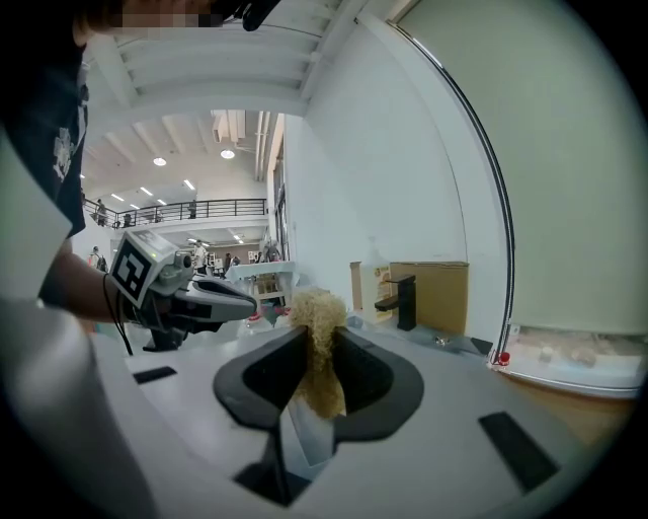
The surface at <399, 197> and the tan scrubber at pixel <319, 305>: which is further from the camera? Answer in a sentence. Comparing the tan scrubber at pixel <319, 305> and the surface at <399, 197>, the more distant object is the surface at <399, 197>.
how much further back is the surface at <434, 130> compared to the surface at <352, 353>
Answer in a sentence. From the camera, the surface at <434, 130> is more distant than the surface at <352, 353> by 0.281 meters.
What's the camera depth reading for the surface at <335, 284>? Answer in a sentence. Looking through the camera, the surface at <335, 284> is about 1.116 meters away.
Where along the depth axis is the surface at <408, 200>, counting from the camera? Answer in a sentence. The z-distance from the camera to the surface at <408, 200> is 0.520 meters.
